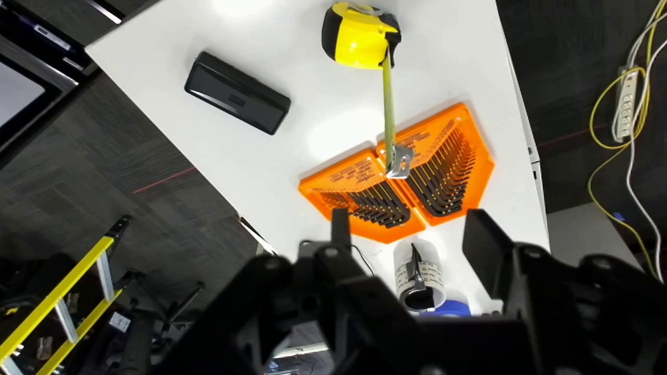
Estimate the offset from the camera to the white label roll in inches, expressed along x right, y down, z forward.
5.3, 5.6, 24.4
